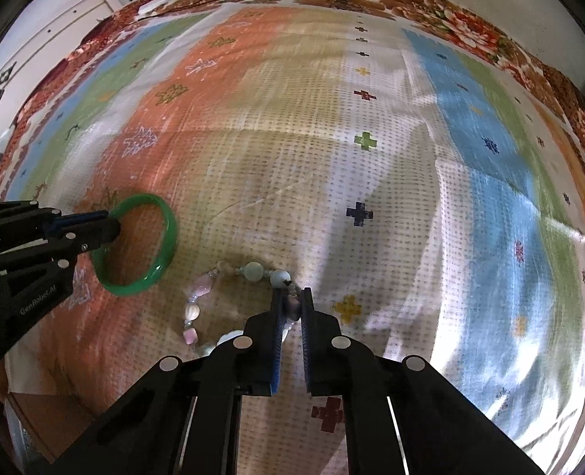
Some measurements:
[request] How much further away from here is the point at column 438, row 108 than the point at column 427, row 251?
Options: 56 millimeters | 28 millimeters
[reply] 56 millimeters
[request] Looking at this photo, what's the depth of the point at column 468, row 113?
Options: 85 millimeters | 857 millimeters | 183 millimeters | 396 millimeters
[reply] 183 millimeters
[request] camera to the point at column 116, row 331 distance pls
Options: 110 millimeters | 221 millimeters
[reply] 110 millimeters
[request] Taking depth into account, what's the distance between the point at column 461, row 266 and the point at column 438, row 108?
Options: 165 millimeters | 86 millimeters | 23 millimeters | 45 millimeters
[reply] 165 millimeters
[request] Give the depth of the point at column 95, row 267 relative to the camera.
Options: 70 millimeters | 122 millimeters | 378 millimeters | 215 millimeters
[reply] 122 millimeters
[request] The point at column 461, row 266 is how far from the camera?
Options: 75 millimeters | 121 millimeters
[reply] 121 millimeters
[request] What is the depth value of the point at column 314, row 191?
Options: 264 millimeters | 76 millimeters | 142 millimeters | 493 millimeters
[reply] 142 millimeters
